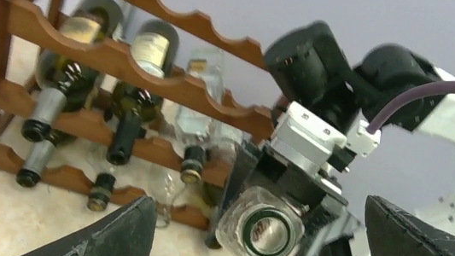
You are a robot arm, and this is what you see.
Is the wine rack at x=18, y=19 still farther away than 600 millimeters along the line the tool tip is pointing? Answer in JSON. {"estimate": false}
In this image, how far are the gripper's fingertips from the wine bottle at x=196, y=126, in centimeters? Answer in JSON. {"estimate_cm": 41.2}
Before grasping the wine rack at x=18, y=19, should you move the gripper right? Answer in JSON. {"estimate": false}
